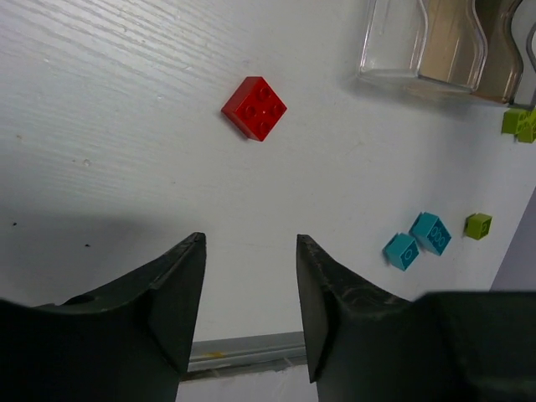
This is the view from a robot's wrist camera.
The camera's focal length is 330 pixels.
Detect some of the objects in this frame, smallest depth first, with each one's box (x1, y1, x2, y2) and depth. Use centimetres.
red toy brick: [222, 77, 287, 142]; 22.0 cm
clear plastic container: [358, 0, 487, 92]; 24.0 cm
clear plastic container: [474, 0, 523, 104]; 32.4 cm
blue toy brick: [384, 234, 420, 271]; 38.6 cm
blue toy brick: [410, 213, 451, 255]; 40.6 cm
green toy brick: [502, 109, 531, 135]; 46.5 cm
green toy brick: [465, 213, 492, 240]; 49.3 cm
green toy brick: [517, 124, 536, 143]; 49.6 cm

